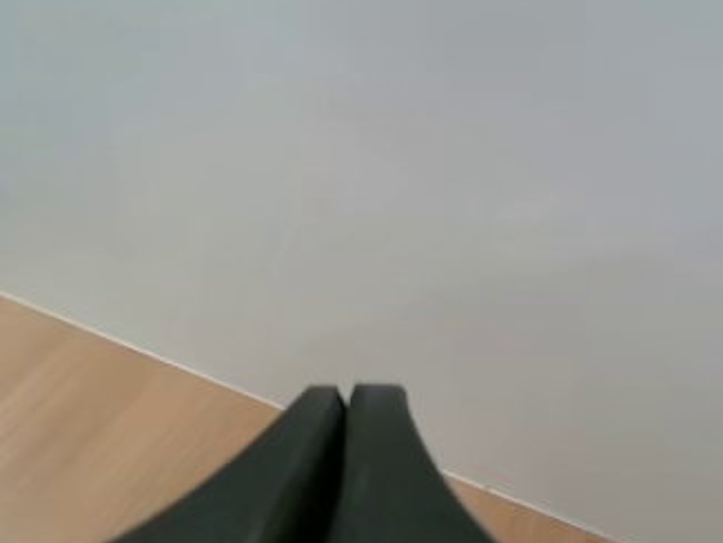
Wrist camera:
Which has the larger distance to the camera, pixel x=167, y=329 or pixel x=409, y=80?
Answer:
pixel x=167, y=329
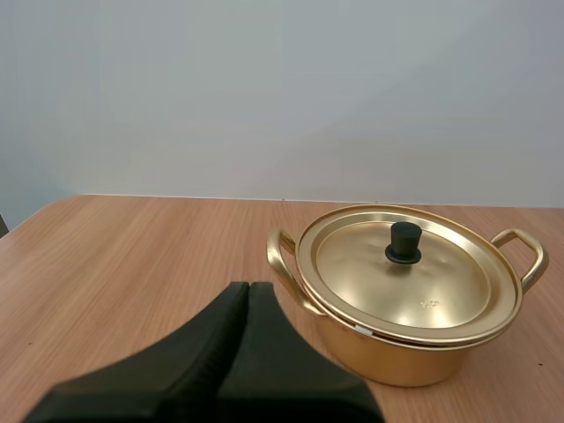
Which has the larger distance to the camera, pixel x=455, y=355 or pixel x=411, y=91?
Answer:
pixel x=411, y=91
